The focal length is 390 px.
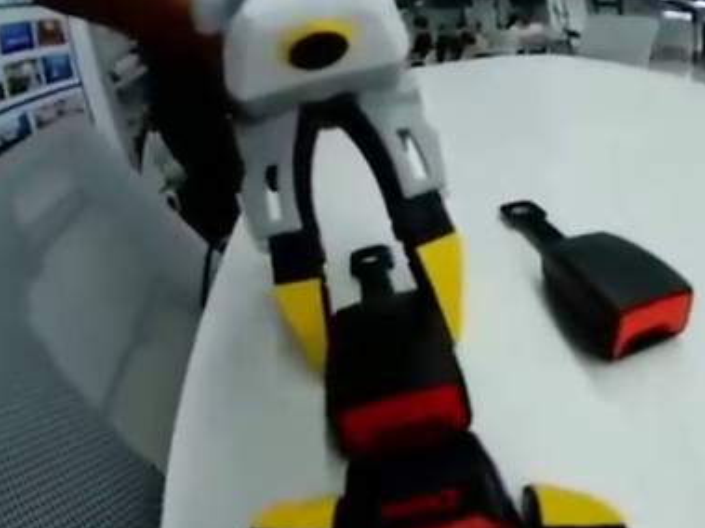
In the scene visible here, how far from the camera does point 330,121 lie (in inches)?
7.46

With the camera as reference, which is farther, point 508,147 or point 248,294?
point 508,147

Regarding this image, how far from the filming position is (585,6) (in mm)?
3827

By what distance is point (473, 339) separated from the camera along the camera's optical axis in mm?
172

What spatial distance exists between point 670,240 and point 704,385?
0.406 feet

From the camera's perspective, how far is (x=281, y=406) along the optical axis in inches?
6.74

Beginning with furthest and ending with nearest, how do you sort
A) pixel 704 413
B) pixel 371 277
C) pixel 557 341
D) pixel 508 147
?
1. pixel 508 147
2. pixel 371 277
3. pixel 557 341
4. pixel 704 413

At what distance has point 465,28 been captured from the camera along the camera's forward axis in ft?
14.667

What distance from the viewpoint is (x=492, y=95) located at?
25.91 inches

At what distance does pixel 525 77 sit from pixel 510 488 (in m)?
0.969

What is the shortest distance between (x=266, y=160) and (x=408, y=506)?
15.1 centimetres

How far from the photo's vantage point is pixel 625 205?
240 mm

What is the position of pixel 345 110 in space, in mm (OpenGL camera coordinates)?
(-6, 74, -179)

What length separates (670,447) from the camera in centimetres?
9.6

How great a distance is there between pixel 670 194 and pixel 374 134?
0.829ft

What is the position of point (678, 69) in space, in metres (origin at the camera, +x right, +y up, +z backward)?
(4.020, 2.849, -3.389)

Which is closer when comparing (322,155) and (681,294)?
(681,294)

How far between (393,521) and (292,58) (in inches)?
6.03

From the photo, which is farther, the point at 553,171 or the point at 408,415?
the point at 553,171

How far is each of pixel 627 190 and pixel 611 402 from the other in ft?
0.711

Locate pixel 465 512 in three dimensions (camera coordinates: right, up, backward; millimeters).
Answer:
(29, -67, -87)

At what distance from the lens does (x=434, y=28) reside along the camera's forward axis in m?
4.611

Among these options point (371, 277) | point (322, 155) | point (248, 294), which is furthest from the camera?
point (322, 155)
